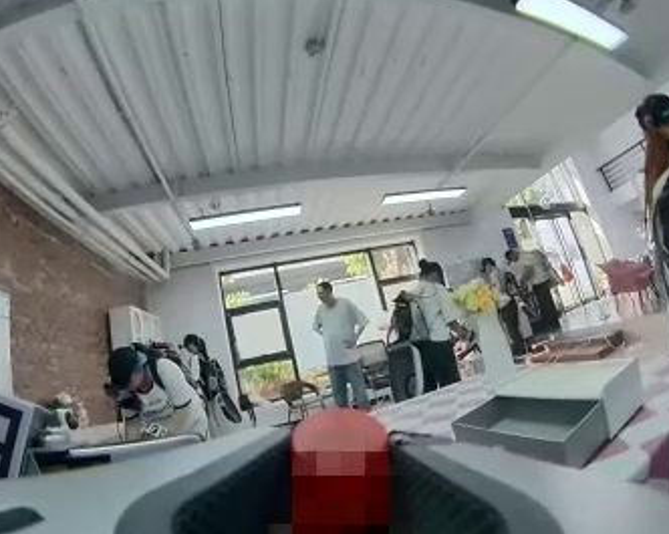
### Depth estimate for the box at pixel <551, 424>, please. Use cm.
43 centimetres

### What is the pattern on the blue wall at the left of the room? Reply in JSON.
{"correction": "The wall at the left isn't blue; it is reddish-brown.", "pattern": "brick"}

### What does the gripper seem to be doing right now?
Holding a red object between its jaws

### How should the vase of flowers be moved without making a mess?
Grip the vase gently around its body and keep it upright so that it doesn't tip or spill.

